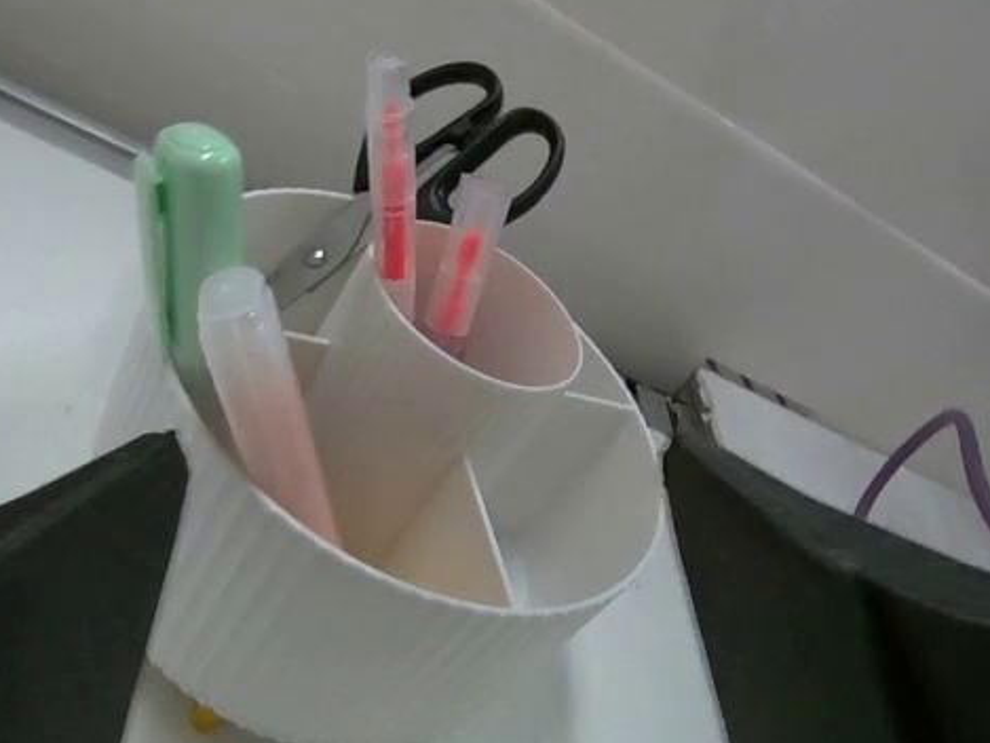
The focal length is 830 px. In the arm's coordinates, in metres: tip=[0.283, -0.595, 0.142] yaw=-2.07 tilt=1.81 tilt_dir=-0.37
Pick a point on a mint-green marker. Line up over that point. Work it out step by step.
Mint-green marker: at (188, 178)
Where the gripper would land: (283, 654)
Gap right in the image ≈ -0.056 m
Gap up in the image ≈ 0.029 m
Image right, in the arm's axes = (cos(yaw), sin(yaw)) = (cos(-2.07), sin(-2.07)) = (-0.479, -0.878)
Image up, in the arm's axes = (-sin(yaw), cos(yaw)) = (0.878, -0.479)
Move = gap right · image right + gap up · image up = -0.056 · (-0.479, -0.878) + 0.029 · (0.878, -0.479) = (0.052, 0.035) m
Target = tip + move = (0.283, -0.595) + (0.052, 0.035) = (0.335, -0.560) m
Length of the move = √(0.052² + 0.035²) = 0.063 m
Lined up already (within 0.02 m)? 0.063 ≥ 0.02, so no
